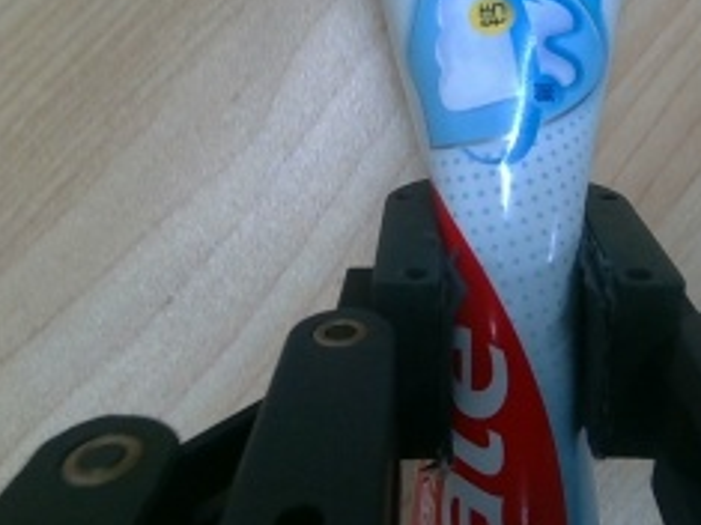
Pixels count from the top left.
From the camera's point of view, is the point at (311, 186) more than 270 millimetres away? Return a boolean.
Answer:
false
From the camera's point of view, is the point at (550, 323) more than 100 millimetres away? Return a boolean.
Answer:
false
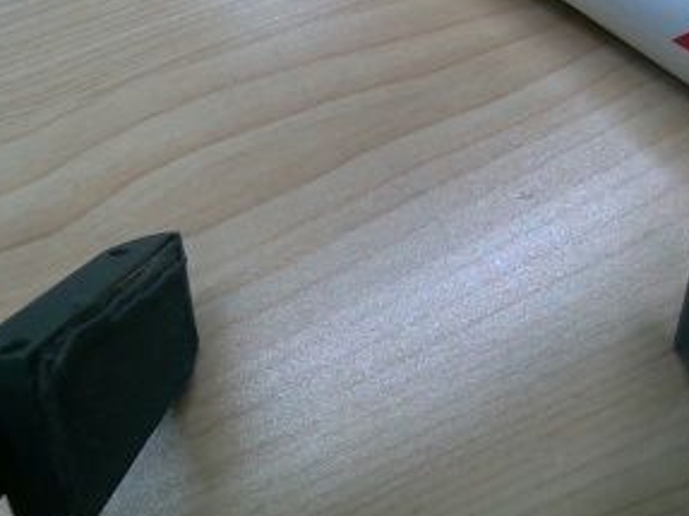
From the camera's point of view, is the point at (94, 205) more than 66 millimetres away? Return a boolean.
Answer:
true
From the camera's point of view, is the point at (344, 435) more than 40 millimetres away? Return a boolean.
Answer:
true
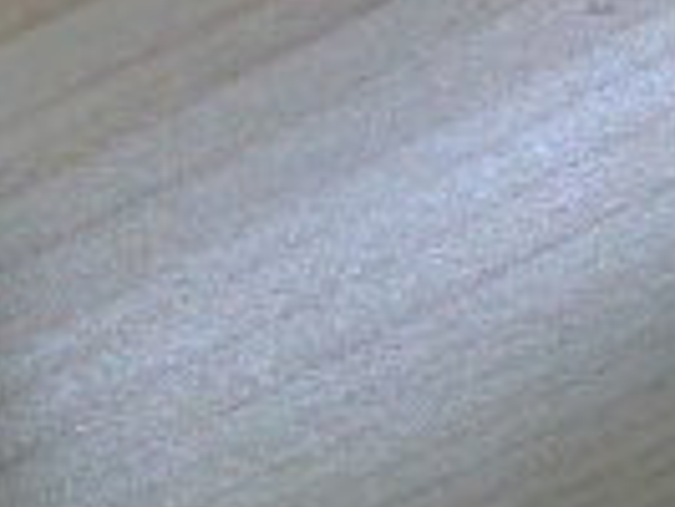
From the camera's point of view, is the point at (352, 22) more than 200 millimetres away? Return a boolean.
Answer:
false
From the camera's point of view, is the point at (510, 316) more than 80 millimetres away? Return a boolean.
Answer:
true
